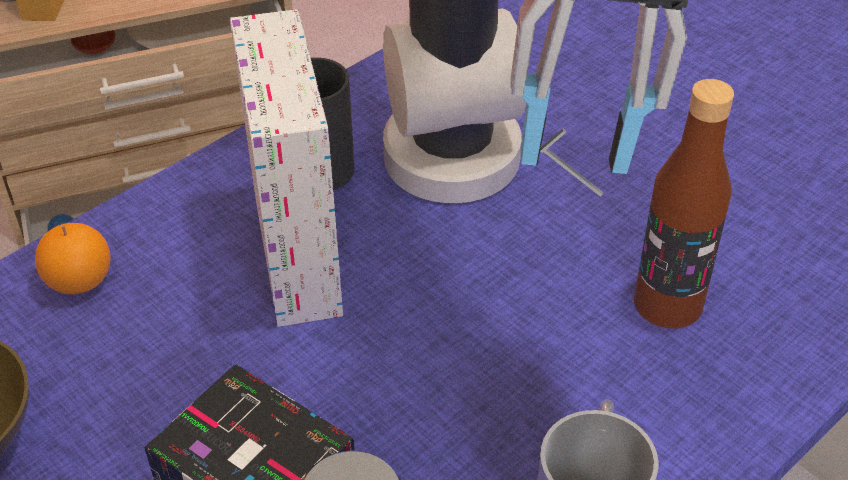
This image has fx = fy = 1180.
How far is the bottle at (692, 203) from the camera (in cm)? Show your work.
Physical size: about 5.8 cm
Edges: (652, 194), (726, 212)
Apparent size = sqrt((726 - 652)^2 + (212 - 194)^2) = 76 px
Depth = focal length * physical size / apparent size = 1180 * 5.8 / 76 = 90.1 cm
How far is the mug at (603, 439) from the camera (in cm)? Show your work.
Physical size: about 7.2 cm
Edges: (543, 439), (650, 439)
Apparent size = 650 - 543 = 107 px
Depth = focal length * physical size / apparent size = 1180 * 7.2 / 107 = 79.4 cm
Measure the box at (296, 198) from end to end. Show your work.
Physical size: about 26.0 cm
Edges: (270, 13), (314, 320)
Apparent size = sqrt((314 - 270)^2 + (320 - 13)^2) = 310 px
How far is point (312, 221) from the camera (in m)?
0.93
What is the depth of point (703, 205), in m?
0.91
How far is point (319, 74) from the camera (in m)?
1.11
